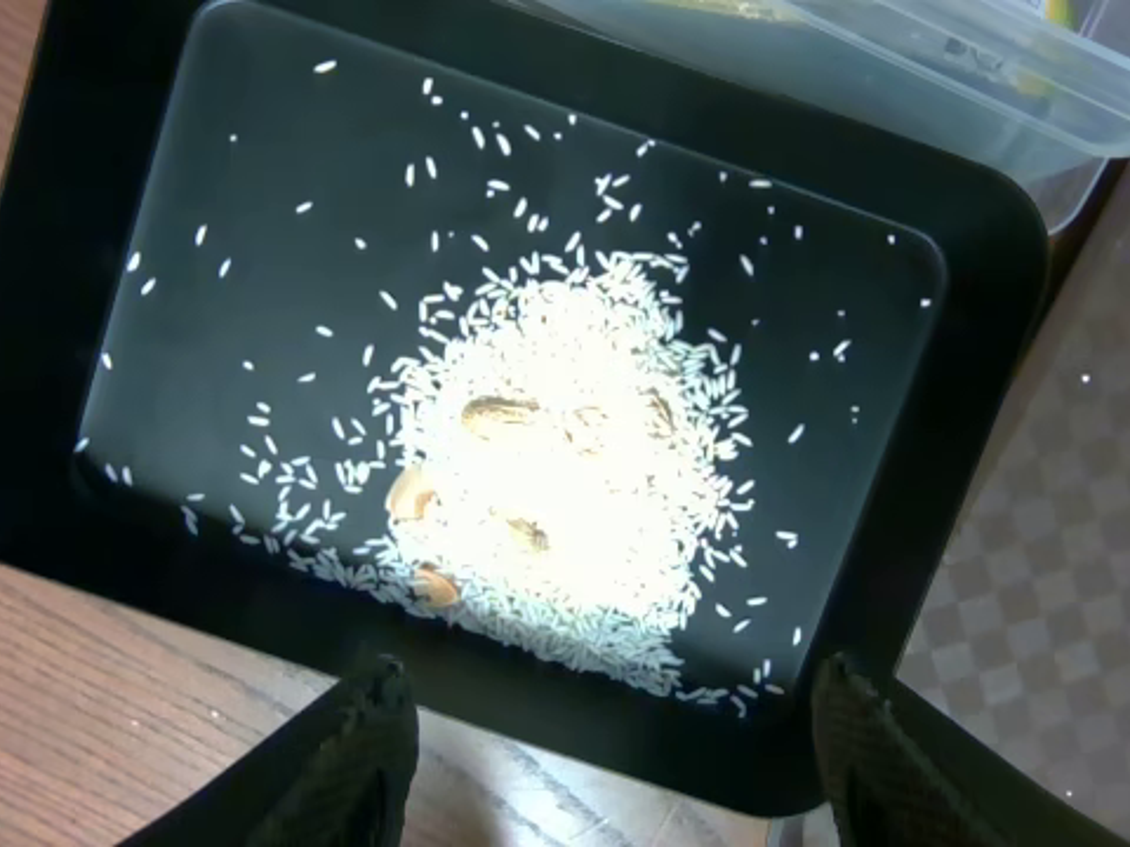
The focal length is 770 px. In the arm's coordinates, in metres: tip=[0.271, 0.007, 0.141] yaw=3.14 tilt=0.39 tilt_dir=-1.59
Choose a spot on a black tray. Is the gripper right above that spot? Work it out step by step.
Black tray: pixel (29, 509)
Going straight down, the gripper lands at: (602, 502)
Gap right in the picture ≈ -0.173 m
Gap up in the picture ≈ -0.001 m
Picture right, in the arm's axes = (cos(yaw), sin(yaw)) = (cos(3.14), sin(3.14)) = (-1.000, 0.002)
Picture up, in the arm's axes = (-sin(yaw), cos(yaw)) = (-0.002, -1.000)
Move = gap right · picture right + gap up · picture up = -0.173 · (-1.000, 0.002) + (-0.001) · (-0.002, -1.000) = (0.173, 0.001) m
New position = tip + move = (0.271, 0.007) + (0.173, 0.001) = (0.444, 0.008) m
Distance to move = √(0.173² + 0.001²) = 0.173 m
Lined up (within 0.02 m)? 0.173 ≥ 0.02, so no
